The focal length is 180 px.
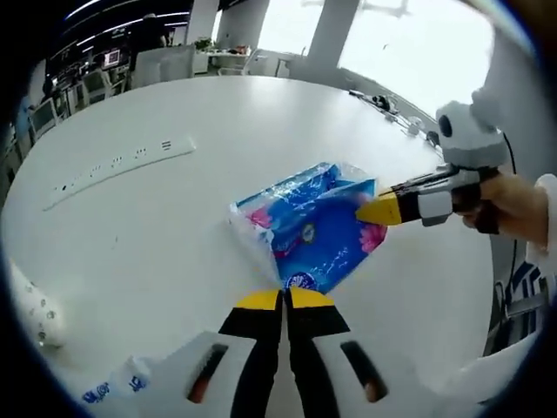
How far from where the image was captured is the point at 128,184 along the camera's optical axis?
160 millimetres

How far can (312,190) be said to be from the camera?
0.18 meters

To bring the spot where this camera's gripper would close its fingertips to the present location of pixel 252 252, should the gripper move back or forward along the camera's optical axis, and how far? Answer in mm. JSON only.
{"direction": "forward", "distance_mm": 19}

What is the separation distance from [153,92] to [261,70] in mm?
2735

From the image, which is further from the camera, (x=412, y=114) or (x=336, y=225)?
(x=412, y=114)

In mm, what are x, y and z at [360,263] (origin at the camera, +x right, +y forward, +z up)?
(76, 167, -56)

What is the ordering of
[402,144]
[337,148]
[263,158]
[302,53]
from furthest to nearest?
[302,53]
[402,144]
[337,148]
[263,158]

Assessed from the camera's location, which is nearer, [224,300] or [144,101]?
[224,300]

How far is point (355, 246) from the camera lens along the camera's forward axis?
16.2 cm

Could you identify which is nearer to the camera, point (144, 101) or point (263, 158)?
point (263, 158)

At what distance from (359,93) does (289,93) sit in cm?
82.6

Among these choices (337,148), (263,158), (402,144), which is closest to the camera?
(263,158)

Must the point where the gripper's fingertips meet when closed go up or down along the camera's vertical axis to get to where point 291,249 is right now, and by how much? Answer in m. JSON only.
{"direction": "up", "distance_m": 0.019}

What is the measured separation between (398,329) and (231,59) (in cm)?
343.2

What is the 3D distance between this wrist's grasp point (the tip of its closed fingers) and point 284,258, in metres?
0.02

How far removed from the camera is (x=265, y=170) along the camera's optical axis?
0.748 feet

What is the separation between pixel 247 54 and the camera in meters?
2.31

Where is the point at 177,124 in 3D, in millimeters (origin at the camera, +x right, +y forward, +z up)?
(-191, 263, 147)

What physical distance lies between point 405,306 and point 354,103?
0.89m

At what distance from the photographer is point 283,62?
2.15m

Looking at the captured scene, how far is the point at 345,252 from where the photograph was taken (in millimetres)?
156

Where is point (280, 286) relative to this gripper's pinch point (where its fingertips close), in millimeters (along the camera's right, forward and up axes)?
(0, 1, -7)

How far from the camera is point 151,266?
0.383 ft

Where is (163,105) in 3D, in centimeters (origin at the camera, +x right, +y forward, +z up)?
(-29.0, 31.7, 24.2)

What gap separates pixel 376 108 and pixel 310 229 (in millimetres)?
1099

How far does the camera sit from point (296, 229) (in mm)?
139

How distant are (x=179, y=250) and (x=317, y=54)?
2941 millimetres
